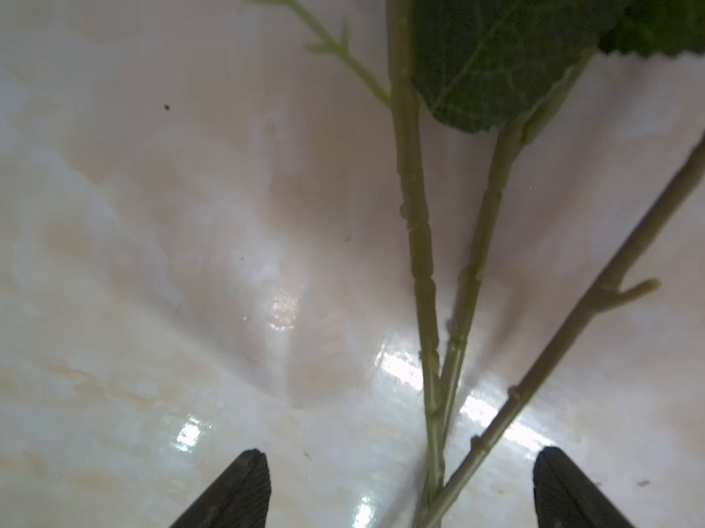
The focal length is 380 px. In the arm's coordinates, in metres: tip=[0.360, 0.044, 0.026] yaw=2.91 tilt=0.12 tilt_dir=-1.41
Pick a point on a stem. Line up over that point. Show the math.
Stem: at (604, 293)
Where the gripper would land: (398, 425)
Offset right in the image ≈ 0.050 m
Offset up in the image ≈ 0.041 m
Image right, in the arm's axes = (cos(yaw), sin(yaw)) = (cos(2.91), sin(2.91)) = (-0.973, 0.230)
Image up, in the arm's axes = (-sin(yaw), cos(yaw)) = (-0.230, -0.973)
Move = offset right * image right + offset up * image up = 0.050 * (-0.973, 0.230) + 0.041 * (-0.230, -0.973) = (-0.058, -0.028) m
Goal = tip + move = (0.360, 0.044) + (-0.058, -0.028) = (0.302, 0.016) m
Distance to move = sqrt((-0.058)^2 + (-0.028)^2) = 0.064 m
Lined up before the move (within 0.02 m)? 0.064 >= 0.02, so no
